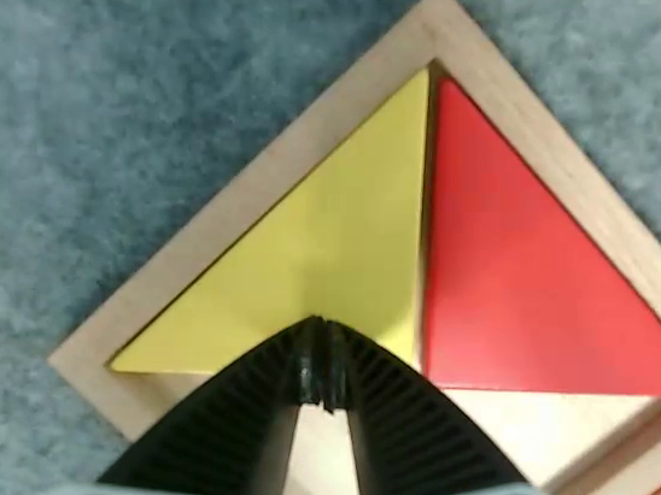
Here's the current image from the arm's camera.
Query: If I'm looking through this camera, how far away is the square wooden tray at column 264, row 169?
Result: About 11.5 cm
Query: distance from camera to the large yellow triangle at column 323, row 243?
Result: About 11.7 cm
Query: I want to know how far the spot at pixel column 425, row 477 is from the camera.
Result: About 8.2 cm
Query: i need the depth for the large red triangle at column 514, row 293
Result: About 11.7 cm
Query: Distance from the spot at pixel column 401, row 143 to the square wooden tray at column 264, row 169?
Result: About 2.9 cm
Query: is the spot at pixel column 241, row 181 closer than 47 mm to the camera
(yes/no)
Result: No
